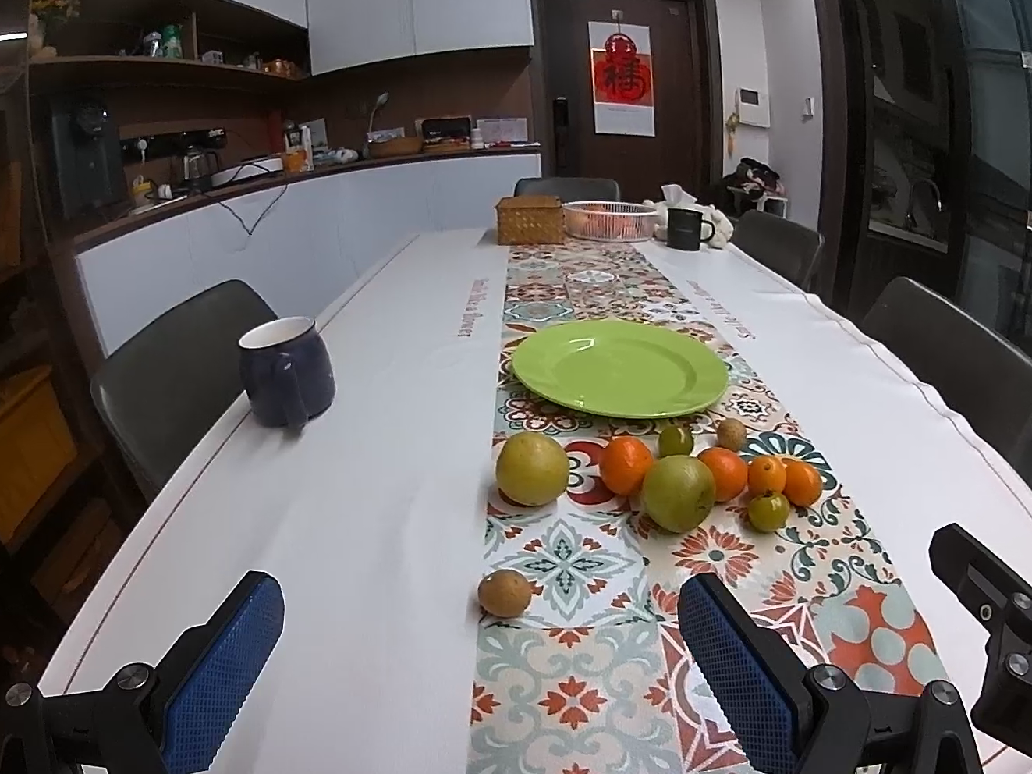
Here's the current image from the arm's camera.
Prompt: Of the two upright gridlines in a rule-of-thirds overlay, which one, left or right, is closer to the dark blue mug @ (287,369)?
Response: Left

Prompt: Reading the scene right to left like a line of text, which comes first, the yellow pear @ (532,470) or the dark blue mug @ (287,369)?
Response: The yellow pear

